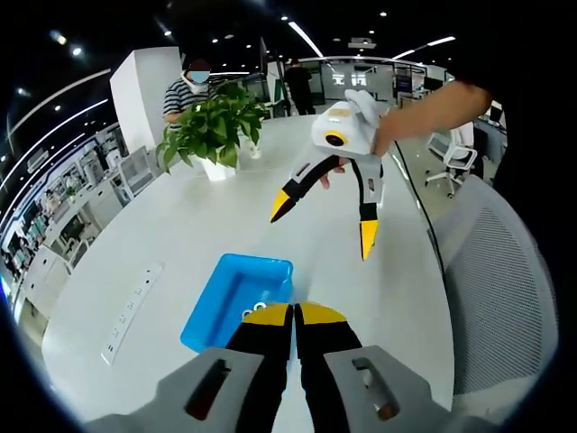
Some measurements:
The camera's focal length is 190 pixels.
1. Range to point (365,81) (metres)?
I'd estimate 4.262 m.
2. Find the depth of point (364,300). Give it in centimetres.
Roughly 25.4 cm.
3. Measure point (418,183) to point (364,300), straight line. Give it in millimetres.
I'd say 2061 mm.
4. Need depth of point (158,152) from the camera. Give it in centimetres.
Maybe 48.7 cm.
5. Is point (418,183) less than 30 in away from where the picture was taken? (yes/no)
no
